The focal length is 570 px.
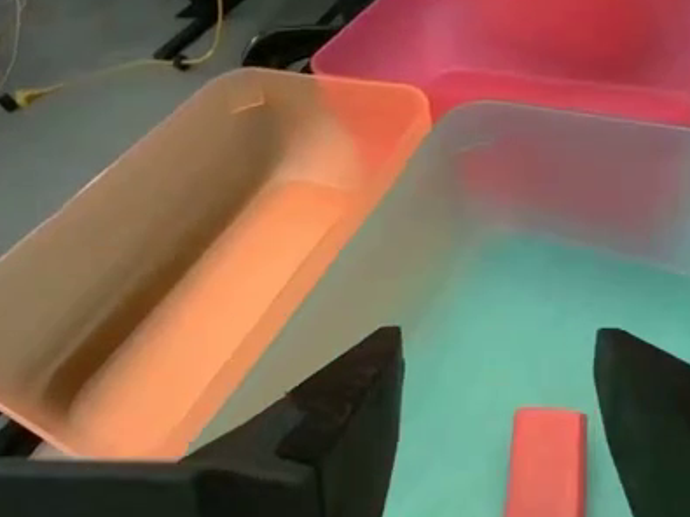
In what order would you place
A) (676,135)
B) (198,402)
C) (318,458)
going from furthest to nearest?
(198,402), (676,135), (318,458)

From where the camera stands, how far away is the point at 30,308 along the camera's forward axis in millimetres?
245

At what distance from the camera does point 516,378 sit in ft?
0.708

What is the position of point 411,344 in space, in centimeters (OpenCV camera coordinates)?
(2.9, 3.7, 24.1)

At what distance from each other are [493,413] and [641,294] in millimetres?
82

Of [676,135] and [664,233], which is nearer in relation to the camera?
[676,135]

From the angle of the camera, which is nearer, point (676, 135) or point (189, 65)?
point (676, 135)

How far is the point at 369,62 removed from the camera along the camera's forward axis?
0.317 meters

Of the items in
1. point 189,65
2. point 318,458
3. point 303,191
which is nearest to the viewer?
point 318,458

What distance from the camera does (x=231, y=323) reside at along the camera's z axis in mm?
275

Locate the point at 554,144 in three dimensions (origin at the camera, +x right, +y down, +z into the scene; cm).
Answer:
(8.5, -4.7, 22.0)

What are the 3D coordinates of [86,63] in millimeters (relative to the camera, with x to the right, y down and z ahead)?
(-1186, -907, 2825)

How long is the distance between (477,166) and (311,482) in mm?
201

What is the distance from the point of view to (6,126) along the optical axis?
258.9 cm

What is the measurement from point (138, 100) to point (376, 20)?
232.5cm

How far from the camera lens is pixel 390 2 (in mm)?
325

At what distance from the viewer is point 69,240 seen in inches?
10.05

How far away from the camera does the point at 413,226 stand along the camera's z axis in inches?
8.79

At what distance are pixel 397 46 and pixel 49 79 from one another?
2901 mm

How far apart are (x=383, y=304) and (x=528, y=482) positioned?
82mm

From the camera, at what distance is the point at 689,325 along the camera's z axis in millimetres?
207

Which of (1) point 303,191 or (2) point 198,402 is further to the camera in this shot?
(1) point 303,191

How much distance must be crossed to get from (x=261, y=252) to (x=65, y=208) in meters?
0.090
